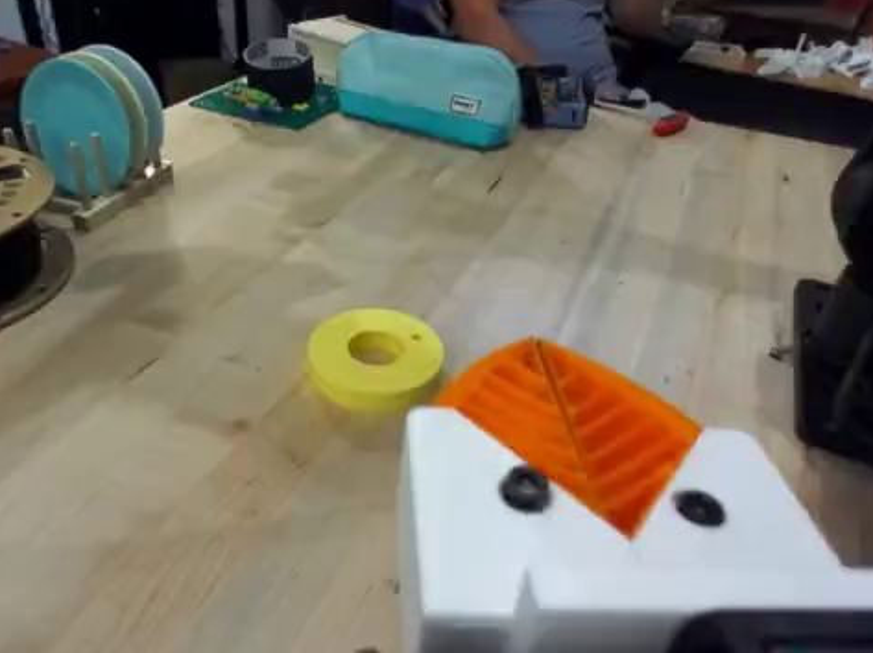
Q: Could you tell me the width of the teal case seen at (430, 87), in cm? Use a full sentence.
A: For the teal case seen at (430, 87), the width is 10.3 cm.
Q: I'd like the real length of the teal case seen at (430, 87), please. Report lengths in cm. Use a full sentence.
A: In real life, the teal case seen at (430, 87) is about 22.5 cm long.
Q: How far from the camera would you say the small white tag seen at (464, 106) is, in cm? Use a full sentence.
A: Relative to the camera, the small white tag seen at (464, 106) sits at a depth of 74.8 cm.
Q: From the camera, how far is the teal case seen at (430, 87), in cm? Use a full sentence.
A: From where the picture was taken, the teal case seen at (430, 87) is about 76.1 cm away.
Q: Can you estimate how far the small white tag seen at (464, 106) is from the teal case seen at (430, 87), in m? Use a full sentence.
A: The real-world distance between the teal case seen at (430, 87) and the small white tag seen at (464, 106) is approximately 0.046 m.
